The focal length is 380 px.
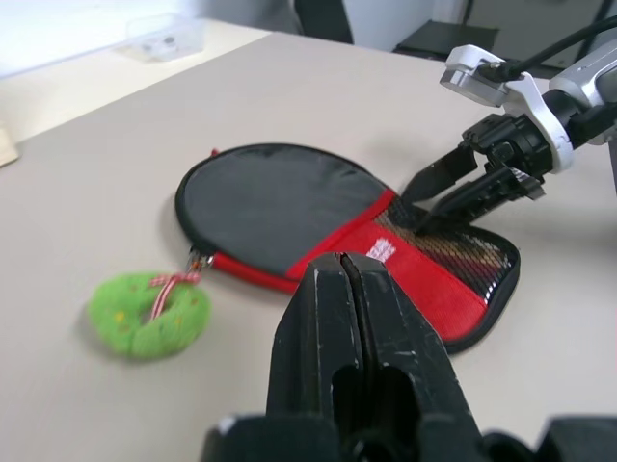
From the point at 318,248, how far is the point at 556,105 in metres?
0.210

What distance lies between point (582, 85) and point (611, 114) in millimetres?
29

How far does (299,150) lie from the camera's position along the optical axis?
38.6 cm

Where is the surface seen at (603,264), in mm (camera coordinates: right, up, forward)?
(223, -24, 284)

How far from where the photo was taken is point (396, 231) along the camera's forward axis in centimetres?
30.2

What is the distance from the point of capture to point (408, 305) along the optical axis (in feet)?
0.234

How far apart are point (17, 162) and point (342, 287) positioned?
46.0 cm

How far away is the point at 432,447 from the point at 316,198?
283 mm

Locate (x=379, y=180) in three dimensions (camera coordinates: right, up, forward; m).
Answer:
(0.066, 0.050, 0.358)

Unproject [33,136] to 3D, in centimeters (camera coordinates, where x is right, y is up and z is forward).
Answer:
(-32.4, 11.5, 44.2)

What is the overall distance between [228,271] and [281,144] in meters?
0.175

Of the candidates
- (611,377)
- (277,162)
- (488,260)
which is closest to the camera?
(611,377)

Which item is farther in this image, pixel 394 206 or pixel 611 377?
pixel 394 206

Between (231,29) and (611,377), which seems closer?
(611,377)

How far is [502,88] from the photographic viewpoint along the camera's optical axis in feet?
0.945

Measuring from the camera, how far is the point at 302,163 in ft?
1.213

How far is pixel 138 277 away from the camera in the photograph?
0.849ft

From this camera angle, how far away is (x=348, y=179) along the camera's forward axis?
354 millimetres

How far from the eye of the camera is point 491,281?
0.867ft

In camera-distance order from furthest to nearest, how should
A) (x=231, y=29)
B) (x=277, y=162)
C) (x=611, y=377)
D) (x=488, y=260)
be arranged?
(x=231, y=29), (x=277, y=162), (x=488, y=260), (x=611, y=377)

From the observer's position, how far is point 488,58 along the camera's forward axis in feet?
0.951

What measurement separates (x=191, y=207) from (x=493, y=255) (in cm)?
23.7

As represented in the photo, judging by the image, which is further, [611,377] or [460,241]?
[460,241]
